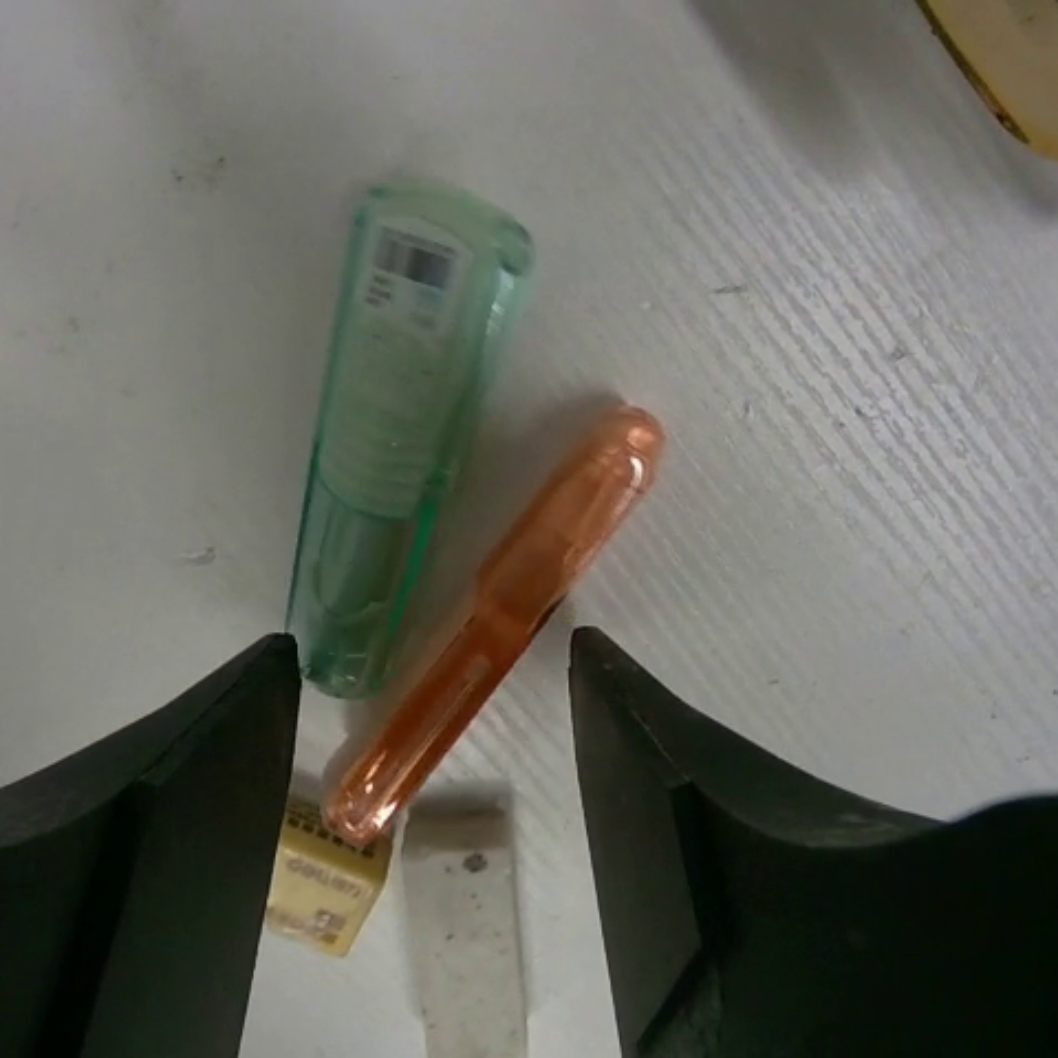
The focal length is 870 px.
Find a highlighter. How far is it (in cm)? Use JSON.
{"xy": [527, 574], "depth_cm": 13.5}
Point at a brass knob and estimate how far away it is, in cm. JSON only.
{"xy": [1056, 67], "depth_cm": 8.6}
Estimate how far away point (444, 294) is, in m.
0.133
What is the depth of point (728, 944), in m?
0.060
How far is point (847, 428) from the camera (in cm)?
14.0
